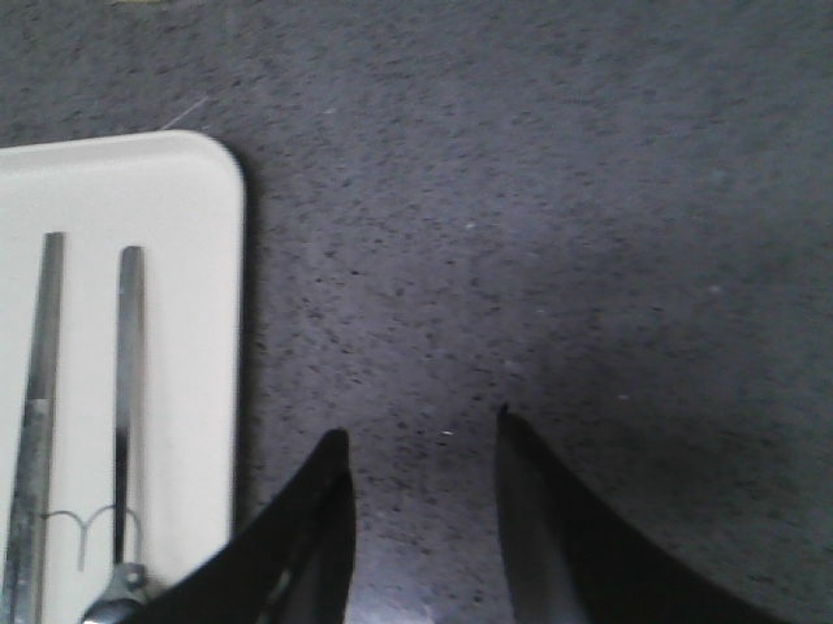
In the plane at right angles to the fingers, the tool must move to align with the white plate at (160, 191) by 12 centimetres left and 1 centimetre up.
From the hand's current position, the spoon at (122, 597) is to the left.
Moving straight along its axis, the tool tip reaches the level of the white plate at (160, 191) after 19 centimetres.
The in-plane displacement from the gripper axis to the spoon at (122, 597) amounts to 11 centimetres left and 12 centimetres down.
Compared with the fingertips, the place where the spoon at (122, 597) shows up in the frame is lower.
